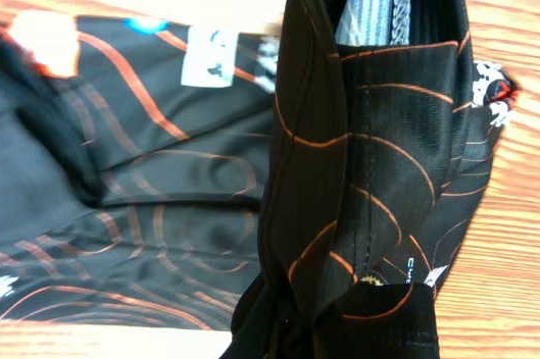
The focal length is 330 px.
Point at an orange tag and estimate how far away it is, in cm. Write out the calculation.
Position in the image: (42, 30)
Edges: (13, 40), (78, 47)
Span in pixels = √((78 - 13)² + (47 - 40)²) = 65 px
Actual span ≈ 3.1 cm
Distance = focal length · actual span / span in pixels = 330 · 3.1 / 65 = 15.7 cm
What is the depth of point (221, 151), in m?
0.18
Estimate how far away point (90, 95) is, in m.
0.17
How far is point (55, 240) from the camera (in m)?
0.18
